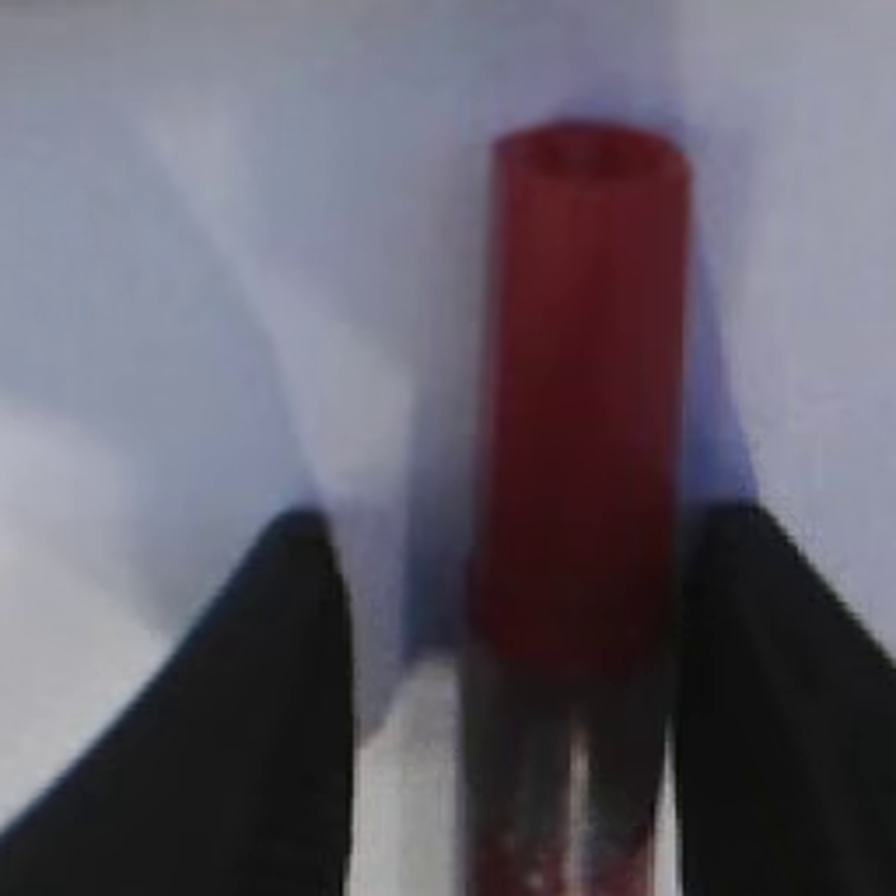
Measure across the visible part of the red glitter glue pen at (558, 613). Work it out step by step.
True size ~ 1.3 cm
Edge pixels: (466, 609), (672, 619)
Apparent size = sqrt((672 - 466)**2 + (619 - 609)**2) = 206 px
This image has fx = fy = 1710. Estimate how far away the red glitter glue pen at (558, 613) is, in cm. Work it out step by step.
Distance = focal length * true size / apparent size = 1710 * 1.3 / 206 = 10.8 cm
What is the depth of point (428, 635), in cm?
12.2
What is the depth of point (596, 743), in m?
0.11
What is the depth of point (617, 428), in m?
0.10
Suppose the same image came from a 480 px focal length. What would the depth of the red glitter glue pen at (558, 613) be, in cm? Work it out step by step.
Distance = focal length * true size / apparent size = 480 * 1.3 / 206 = 3.0 cm
